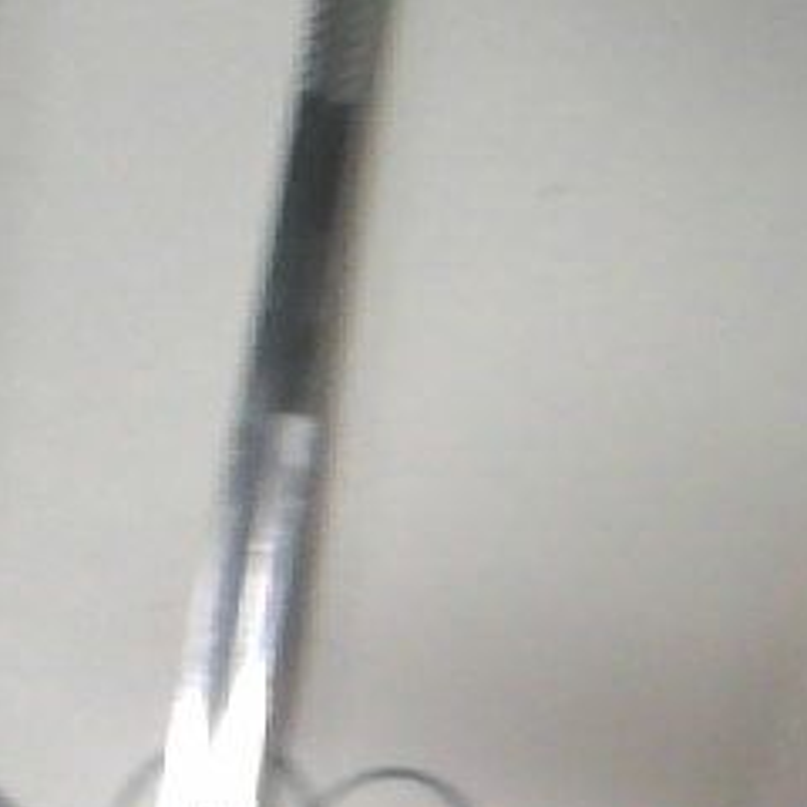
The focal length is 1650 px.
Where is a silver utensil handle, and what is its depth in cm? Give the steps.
Location: (210, 801)
Endpoints: (219, 537), (309, 552)
Apparent span = √((309 - 219)² + (552 - 537)²) = 91 px
True span ≈ 1.1 cm
Distance from the camera = focal length · true span / apparent span = 1650 · 1.1 / 91 = 19.9 cm
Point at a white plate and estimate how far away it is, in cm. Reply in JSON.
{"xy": [717, 139], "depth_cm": 19.2}
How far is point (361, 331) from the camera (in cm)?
20.0
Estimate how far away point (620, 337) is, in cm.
19.7
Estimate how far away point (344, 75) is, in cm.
19.4
